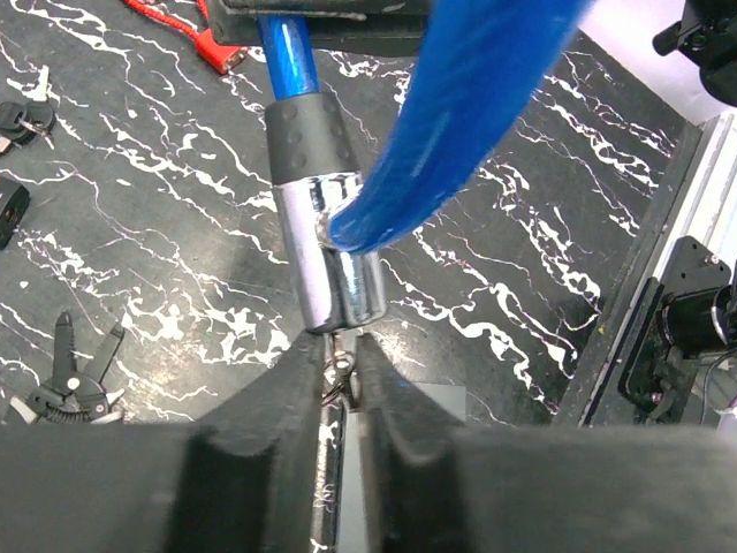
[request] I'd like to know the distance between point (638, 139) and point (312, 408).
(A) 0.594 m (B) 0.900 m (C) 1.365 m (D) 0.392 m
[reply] (A)
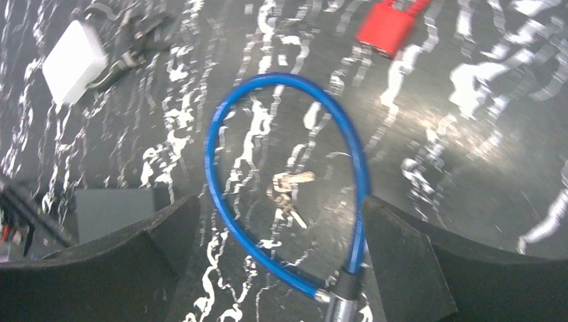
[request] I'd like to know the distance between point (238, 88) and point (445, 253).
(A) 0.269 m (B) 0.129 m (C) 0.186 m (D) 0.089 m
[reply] (A)
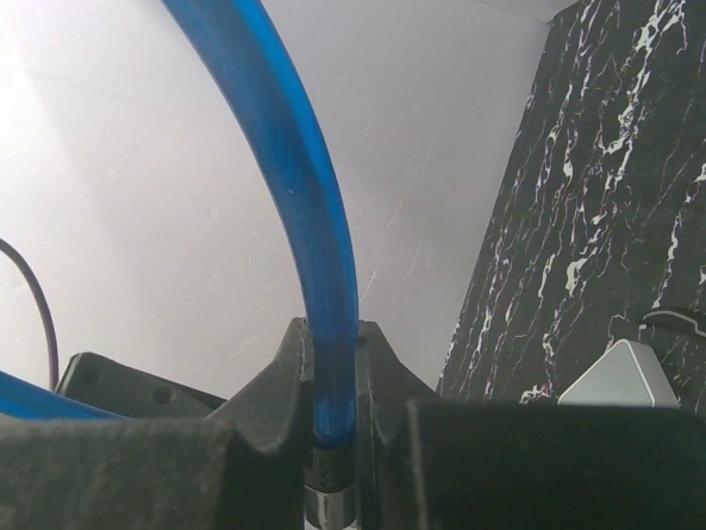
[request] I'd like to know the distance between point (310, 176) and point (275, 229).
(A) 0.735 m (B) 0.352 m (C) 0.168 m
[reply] (A)
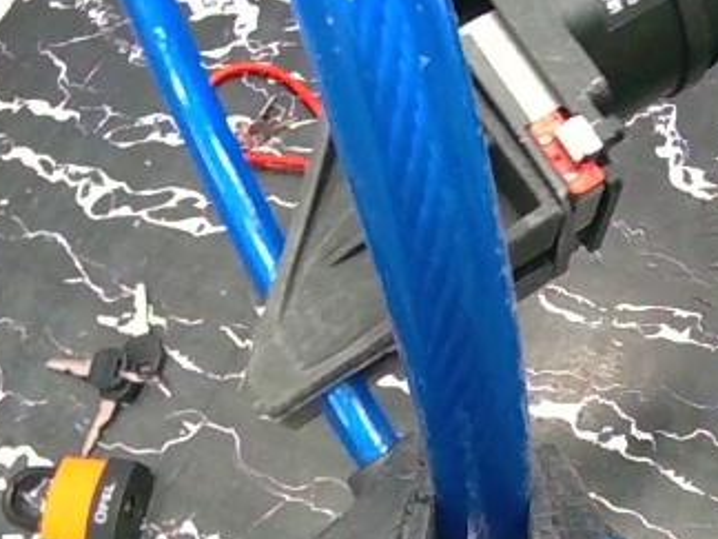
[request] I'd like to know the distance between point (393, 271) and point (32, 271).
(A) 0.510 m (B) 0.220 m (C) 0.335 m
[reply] (A)
